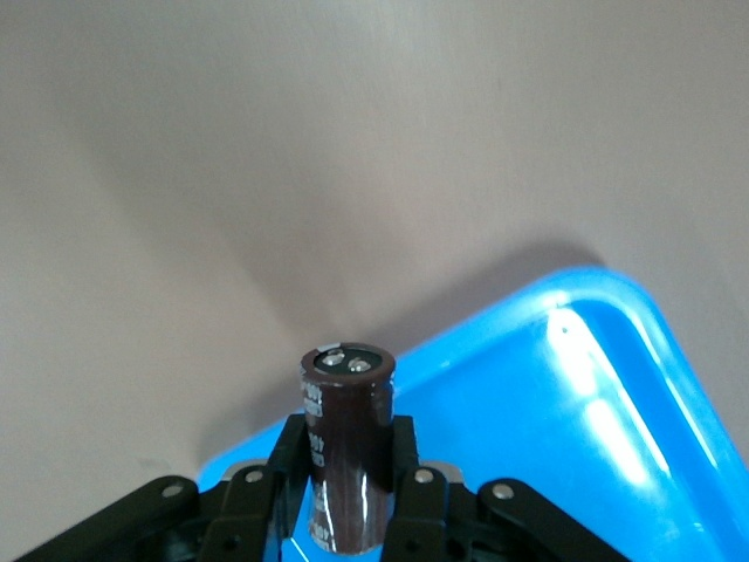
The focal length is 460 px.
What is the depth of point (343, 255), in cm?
24.4
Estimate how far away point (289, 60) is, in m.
0.23
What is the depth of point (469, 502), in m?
0.11
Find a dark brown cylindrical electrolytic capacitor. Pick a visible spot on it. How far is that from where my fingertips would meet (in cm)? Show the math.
Where the fingertips would meet: pixel (349, 457), depth: about 16.4 cm
Dark brown cylindrical electrolytic capacitor: pixel (346, 377), depth: about 13.3 cm
Forward = object depth - fingertip depth = 13.3 - 16.4 = -3.1 cm
Right of the fingertips: about 0.1 cm
Down from the fingertips: about -3.5 cm
Straight-line distance = sqrt(forward^2 + right^2 + down^2) = sqrt((-3.1)^2 + 0.1^2 + (-3.5)^2) = 4.7 cm
